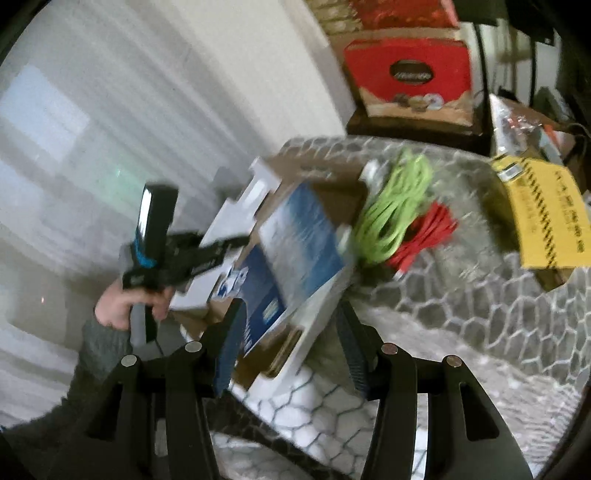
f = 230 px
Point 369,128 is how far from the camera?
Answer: 59.4cm
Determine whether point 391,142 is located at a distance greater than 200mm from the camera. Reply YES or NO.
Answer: YES
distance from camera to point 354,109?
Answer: 64.3cm
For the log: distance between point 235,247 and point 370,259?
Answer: 19.2cm
